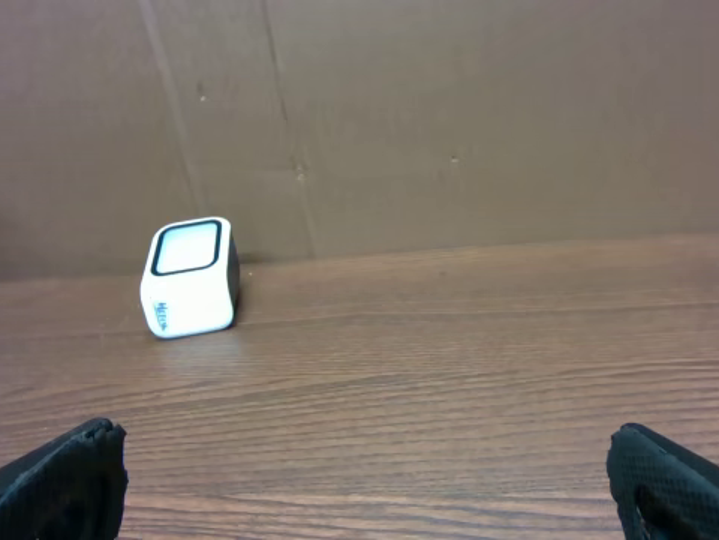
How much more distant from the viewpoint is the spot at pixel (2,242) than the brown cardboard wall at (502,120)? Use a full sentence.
The difference in camera distance, the spot at pixel (2,242) minus the brown cardboard wall at (502,120), is 180 mm.
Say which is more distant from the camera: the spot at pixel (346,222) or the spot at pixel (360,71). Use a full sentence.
Between the spot at pixel (346,222) and the spot at pixel (360,71), the object deeper in the scene is the spot at pixel (346,222).
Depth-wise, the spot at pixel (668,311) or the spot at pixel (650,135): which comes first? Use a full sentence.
Out of the spot at pixel (668,311) and the spot at pixel (650,135), closest to the camera is the spot at pixel (668,311).
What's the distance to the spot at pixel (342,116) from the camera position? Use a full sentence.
In this image, the depth of the spot at pixel (342,116) is roughly 573 mm.
